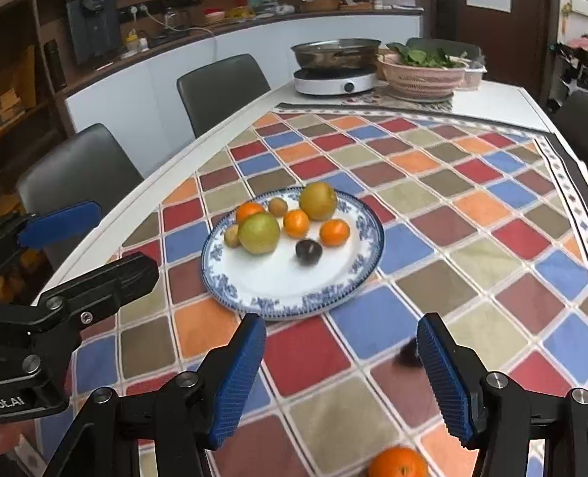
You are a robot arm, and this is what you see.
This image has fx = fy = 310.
Between the blue-and-white plate seen at (281, 281) and the loose orange seen at (397, 470), the object deeper in the scene is the blue-and-white plate.
From where the picture was taken, the dark plum seen at (309, 252) is about 33.1 cm away.
Comparing how far pixel (274, 275) and pixel (540, 430) are from the camera, the farther is pixel (274, 275).
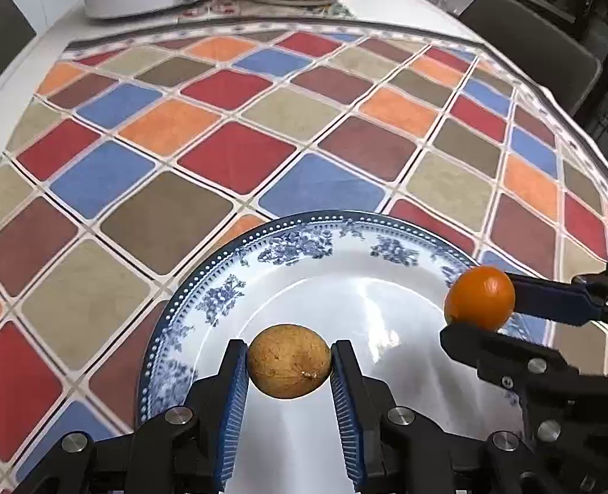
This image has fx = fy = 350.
Between the orange seen at (479, 297) and pixel (290, 0), the object deeper in the scene is pixel (290, 0).
From where the picture was taken, the plate seen at (293, 244) is about 20.0 cm away.
Comparing how far the checkered tablecloth seen at (207, 147) and pixel (435, 345) are from the camera, the farther is the checkered tablecloth seen at (207, 147).
